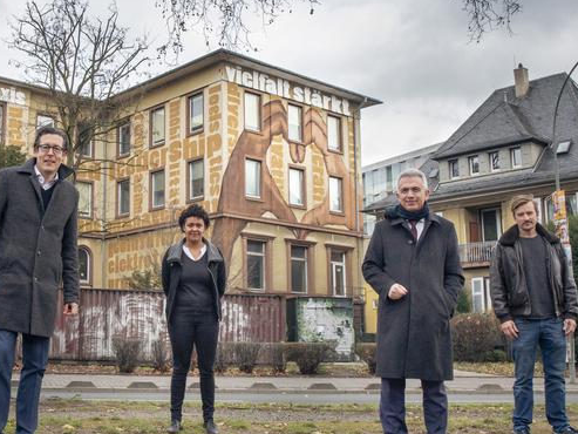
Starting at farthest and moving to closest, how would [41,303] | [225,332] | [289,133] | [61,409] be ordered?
[289,133], [225,332], [61,409], [41,303]

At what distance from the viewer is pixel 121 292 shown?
78.5 ft

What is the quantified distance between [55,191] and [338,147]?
39.4m

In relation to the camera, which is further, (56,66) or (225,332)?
(56,66)

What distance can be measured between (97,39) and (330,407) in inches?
891

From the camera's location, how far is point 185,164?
40783mm

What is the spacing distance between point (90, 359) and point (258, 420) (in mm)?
14708

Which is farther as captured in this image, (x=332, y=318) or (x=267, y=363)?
(x=332, y=318)

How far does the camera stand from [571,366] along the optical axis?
19564 mm

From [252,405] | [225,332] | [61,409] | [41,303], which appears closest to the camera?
[41,303]

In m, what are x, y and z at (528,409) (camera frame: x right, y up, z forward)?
(2.16, -1.74, 7.38)

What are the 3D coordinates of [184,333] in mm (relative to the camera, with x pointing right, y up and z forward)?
(-957, -1069, 7425)

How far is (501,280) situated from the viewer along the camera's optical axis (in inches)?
302

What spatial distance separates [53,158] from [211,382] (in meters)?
2.87

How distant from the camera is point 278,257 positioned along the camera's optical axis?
1574 inches

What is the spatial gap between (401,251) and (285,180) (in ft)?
115

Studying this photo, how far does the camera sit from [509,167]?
43.7m

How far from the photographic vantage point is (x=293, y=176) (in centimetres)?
4188

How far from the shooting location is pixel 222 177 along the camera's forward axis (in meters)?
38.4

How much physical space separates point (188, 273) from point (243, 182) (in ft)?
104

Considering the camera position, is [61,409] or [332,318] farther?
[332,318]

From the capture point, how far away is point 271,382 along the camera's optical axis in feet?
58.6

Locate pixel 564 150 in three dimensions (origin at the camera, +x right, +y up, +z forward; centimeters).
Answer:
(1442, 346, 4309)
